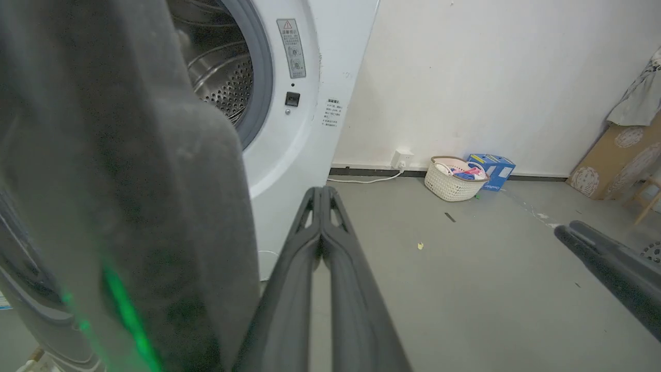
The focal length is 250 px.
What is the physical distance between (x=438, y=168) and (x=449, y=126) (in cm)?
22.2

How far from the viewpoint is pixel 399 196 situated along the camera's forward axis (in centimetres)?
119.8

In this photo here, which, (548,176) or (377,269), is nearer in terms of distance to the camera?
(377,269)

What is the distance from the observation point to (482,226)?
1149mm

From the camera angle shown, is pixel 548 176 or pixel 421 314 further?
pixel 548 176

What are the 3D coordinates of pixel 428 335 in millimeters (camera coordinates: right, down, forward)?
(264, 404, 648)

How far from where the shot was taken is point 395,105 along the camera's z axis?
43.41 inches

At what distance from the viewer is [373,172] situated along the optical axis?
1.28 meters

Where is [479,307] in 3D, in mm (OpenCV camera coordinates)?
(471, 392, 763)

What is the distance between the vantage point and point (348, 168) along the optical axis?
47.56 inches

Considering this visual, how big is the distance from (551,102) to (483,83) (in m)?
0.56

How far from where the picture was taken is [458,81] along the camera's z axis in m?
1.13

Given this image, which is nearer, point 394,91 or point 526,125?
point 394,91

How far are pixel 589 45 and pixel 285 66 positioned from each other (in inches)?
68.06

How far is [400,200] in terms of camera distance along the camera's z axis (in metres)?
1.17

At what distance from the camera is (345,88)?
15.85 inches

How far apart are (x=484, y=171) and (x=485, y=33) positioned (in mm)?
687

